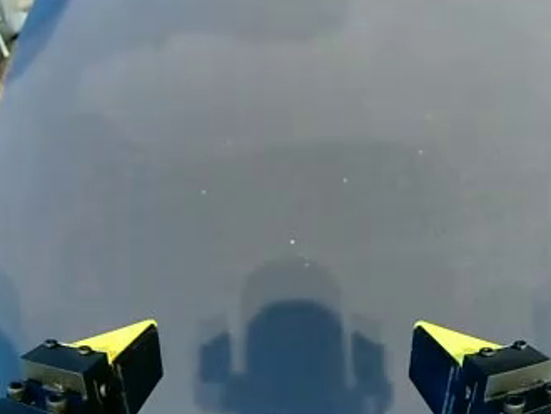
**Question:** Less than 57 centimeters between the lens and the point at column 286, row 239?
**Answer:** Yes

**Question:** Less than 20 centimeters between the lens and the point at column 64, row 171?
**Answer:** No

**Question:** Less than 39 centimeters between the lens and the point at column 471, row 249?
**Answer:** Yes

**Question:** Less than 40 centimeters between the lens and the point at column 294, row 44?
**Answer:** Yes

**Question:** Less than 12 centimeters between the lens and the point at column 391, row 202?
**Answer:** No

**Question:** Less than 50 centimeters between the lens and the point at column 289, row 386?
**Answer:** Yes

